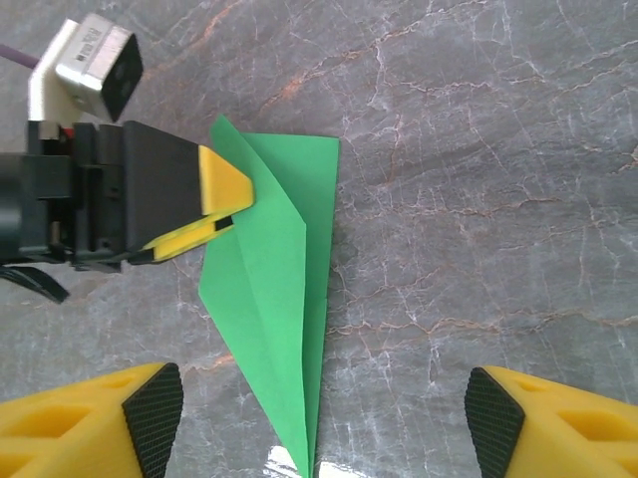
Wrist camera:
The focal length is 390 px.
The distance from the camera to pixel 421,58 is 22.1 cm.
In this photo, of pixel 77,343 and pixel 459,57, the more distant one is pixel 77,343.
Out of pixel 567,116 and pixel 445,99, closest to the camera is pixel 567,116.
Pixel 603,33 has a depth from the camera of 18.0 cm.
Pixel 325,255 lies at roughly 21.9 cm from the camera.
From pixel 459,57 to pixel 603,33 it is 6.5 cm.
